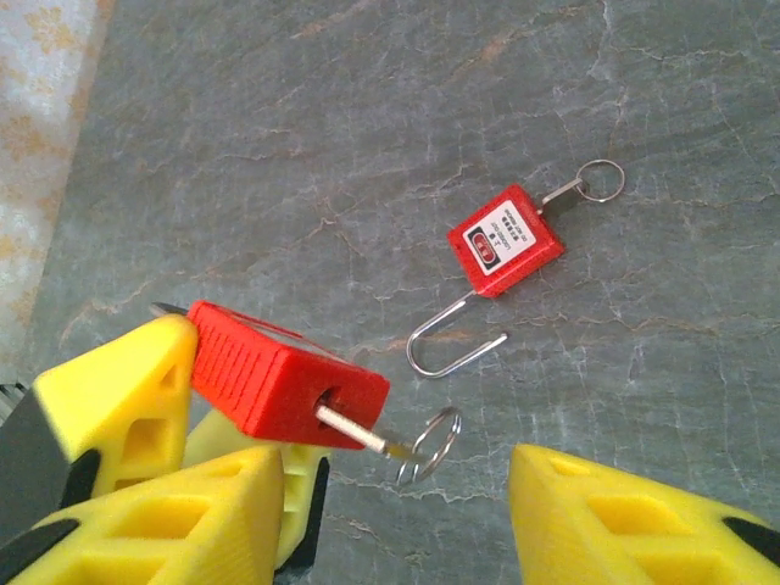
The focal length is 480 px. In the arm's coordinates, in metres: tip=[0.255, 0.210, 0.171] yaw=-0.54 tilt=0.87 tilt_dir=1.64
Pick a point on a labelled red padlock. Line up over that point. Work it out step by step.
Labelled red padlock: pixel (505, 243)
Going straight down, the gripper lands at: (586, 425)
Offset right in the image: about -0.026 m
Offset up in the image: about 0.086 m
Image right, in the arm's axes = (cos(yaw), sin(yaw)) = (cos(-0.54), sin(-0.54)) = (0.858, -0.514)
Image up, in the arm's axes = (-sin(yaw), cos(yaw)) = (0.514, 0.858)
Move = offset right * image right + offset up * image up = -0.026 * (0.858, -0.514) + 0.086 * (0.514, 0.858) = (0.022, 0.087) m
Target = tip + move = (0.255, 0.210) + (0.022, 0.087) = (0.277, 0.297) m
Distance to move = sqrt(0.022^2 + 0.087^2) = 0.090 m
Lined up before moving (within 0.02 m)? 0.090 >= 0.02, so no
